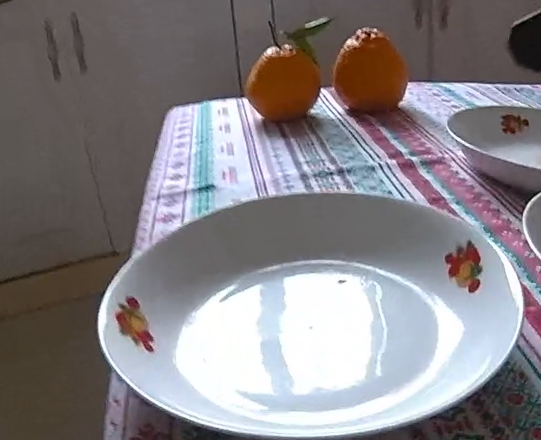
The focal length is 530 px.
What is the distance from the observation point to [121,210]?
125.4 cm

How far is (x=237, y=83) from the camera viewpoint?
1183 mm

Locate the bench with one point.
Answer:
(263, 152)

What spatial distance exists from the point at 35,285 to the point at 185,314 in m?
1.186

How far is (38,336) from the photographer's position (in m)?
1.220

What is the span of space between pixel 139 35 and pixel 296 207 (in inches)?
37.01

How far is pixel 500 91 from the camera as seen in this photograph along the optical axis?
0.663 metres

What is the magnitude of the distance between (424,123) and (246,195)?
235 mm

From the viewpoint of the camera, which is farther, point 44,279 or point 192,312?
point 44,279

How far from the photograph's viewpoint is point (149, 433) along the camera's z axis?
0.630 ft

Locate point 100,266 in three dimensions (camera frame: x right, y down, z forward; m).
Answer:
(-0.434, 0.104, 1.304)

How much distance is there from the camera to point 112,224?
49.83 inches

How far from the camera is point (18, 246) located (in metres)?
1.234

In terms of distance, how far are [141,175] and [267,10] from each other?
1.551 ft

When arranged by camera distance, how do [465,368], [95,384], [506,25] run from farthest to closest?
[506,25] > [95,384] > [465,368]

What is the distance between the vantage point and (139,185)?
1239 millimetres

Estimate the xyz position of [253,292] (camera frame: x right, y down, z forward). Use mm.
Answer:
(-9, 37, 267)
